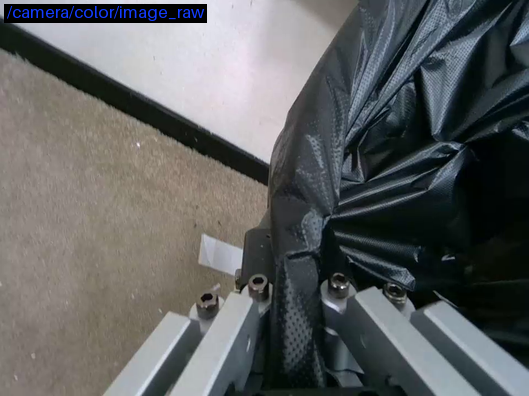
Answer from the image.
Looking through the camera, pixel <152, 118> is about 564 mm away.
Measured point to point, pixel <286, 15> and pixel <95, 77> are 375 mm apart.
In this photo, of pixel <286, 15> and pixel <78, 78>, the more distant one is pixel <78, 78>.
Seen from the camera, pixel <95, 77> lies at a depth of 512 mm.
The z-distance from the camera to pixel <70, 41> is 477 mm.
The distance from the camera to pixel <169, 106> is 553 mm.
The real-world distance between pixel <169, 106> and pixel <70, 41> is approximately 184 mm.
